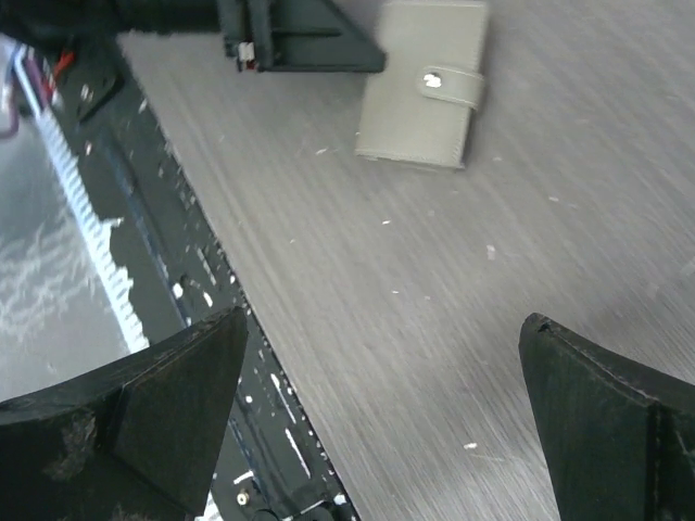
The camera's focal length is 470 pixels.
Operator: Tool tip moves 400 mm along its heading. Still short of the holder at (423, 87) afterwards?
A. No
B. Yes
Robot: A
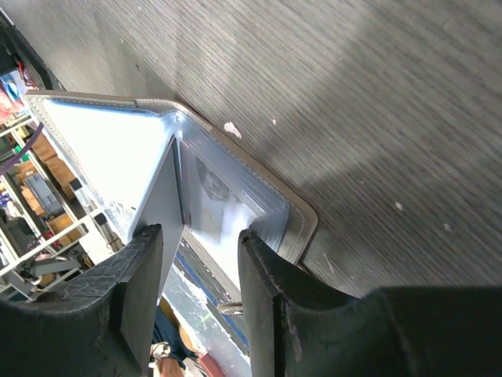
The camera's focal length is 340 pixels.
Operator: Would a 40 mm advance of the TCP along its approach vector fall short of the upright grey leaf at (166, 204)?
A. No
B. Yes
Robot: A
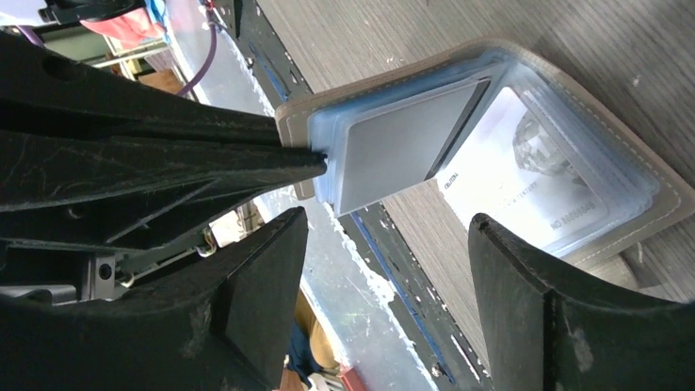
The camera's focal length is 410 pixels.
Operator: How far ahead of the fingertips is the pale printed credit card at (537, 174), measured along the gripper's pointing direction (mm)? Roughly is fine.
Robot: 17 mm.
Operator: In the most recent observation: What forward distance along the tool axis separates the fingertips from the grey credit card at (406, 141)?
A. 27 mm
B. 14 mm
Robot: A
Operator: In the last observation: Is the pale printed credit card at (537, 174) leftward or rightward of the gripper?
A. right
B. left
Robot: A
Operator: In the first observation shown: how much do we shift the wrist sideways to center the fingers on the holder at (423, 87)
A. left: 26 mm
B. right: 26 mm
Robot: B
